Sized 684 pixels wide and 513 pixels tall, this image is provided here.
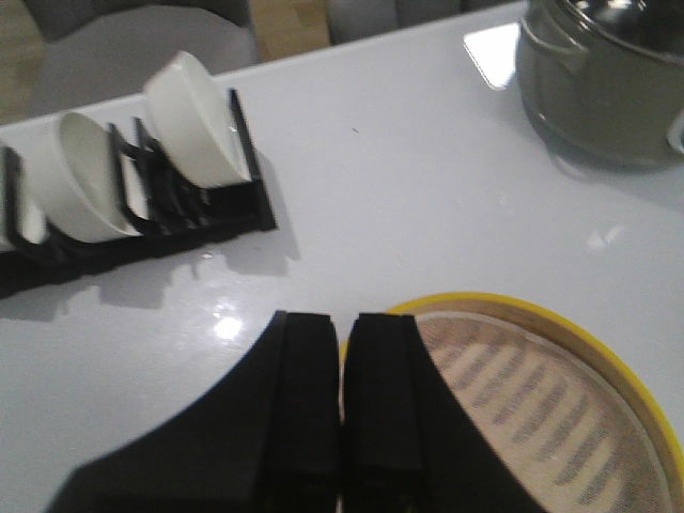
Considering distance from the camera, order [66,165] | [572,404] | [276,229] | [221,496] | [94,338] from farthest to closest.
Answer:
[276,229]
[94,338]
[66,165]
[572,404]
[221,496]

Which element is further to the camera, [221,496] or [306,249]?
[306,249]

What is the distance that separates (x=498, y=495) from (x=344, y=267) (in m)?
0.433

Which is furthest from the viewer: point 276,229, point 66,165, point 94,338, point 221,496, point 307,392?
point 276,229

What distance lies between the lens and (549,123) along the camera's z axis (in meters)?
0.541

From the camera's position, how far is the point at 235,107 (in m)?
0.500

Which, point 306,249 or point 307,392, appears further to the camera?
point 306,249

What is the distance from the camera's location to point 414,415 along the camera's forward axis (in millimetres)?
84

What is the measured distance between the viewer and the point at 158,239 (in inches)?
19.43

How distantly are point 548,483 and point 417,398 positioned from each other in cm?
28.2

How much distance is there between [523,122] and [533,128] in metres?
0.014

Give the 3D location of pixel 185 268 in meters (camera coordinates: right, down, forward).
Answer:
(-0.151, 0.034, 0.504)

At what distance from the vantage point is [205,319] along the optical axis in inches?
18.78

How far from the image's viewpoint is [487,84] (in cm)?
62.1

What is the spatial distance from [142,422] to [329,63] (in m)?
0.447

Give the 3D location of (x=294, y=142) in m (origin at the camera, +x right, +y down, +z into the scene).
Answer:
(-0.054, -0.101, 0.584)

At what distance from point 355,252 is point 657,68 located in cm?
30.2

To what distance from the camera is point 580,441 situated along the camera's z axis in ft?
1.074

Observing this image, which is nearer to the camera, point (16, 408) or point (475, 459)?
point (475, 459)

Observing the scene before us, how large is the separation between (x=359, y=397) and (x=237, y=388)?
20mm

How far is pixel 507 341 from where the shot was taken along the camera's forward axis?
361 mm

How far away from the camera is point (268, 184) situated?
55.5 cm

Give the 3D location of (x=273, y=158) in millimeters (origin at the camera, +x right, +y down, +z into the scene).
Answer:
(-76, -81, 573)
